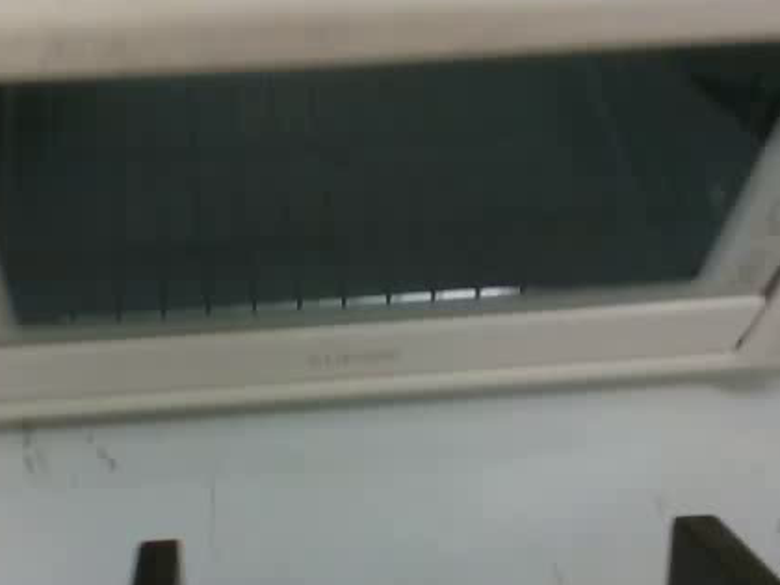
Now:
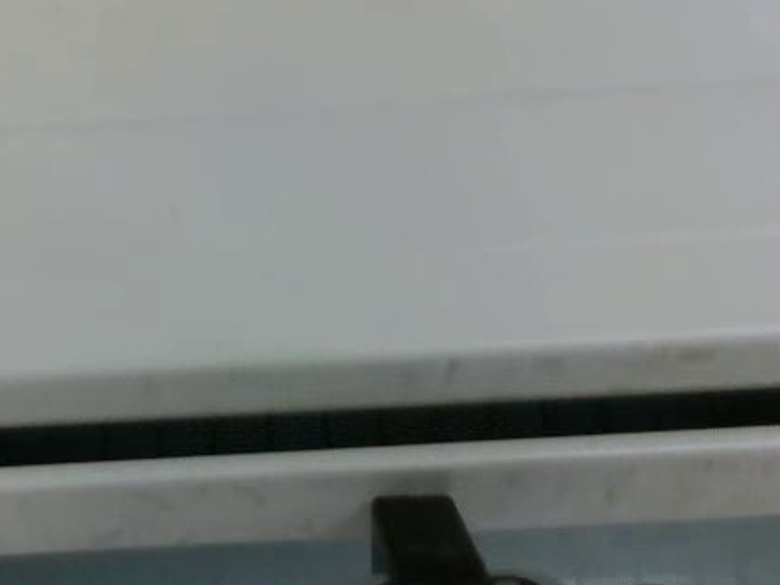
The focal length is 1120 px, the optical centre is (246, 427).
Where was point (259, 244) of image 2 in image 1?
out of view
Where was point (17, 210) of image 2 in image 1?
out of view
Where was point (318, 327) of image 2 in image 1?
out of view
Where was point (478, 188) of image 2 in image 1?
out of view
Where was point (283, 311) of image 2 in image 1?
out of view
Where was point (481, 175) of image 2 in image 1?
out of view
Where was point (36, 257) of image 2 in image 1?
out of view
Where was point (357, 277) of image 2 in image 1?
out of view
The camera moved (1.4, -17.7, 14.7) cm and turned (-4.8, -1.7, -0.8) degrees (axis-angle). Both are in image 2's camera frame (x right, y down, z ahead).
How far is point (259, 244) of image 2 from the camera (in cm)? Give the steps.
Match in image 1: out of view, so can't triangulate
Depth by eye ≈ 17.9 cm
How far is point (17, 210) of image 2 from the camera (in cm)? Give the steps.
Match in image 1: out of view, so can't triangulate
Depth by eye ≈ 18.7 cm
